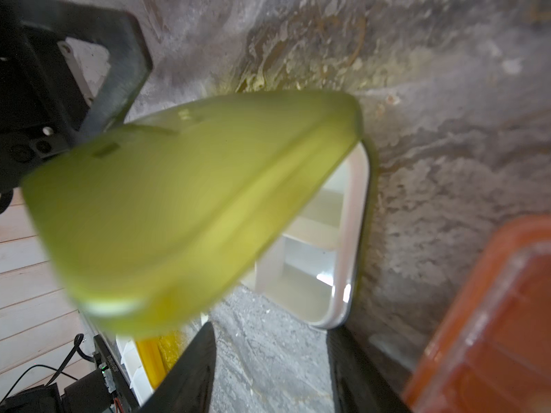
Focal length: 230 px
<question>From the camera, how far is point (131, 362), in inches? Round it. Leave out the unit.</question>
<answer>10</answer>
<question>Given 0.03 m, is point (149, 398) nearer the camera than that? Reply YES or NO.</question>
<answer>NO</answer>
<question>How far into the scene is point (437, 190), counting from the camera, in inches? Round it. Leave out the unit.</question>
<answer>3</answer>
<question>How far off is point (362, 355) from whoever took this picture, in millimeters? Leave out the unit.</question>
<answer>73</answer>
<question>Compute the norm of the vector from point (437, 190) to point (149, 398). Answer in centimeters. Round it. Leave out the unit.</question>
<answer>10</answer>
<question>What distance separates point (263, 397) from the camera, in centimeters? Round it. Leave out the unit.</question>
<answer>14</answer>
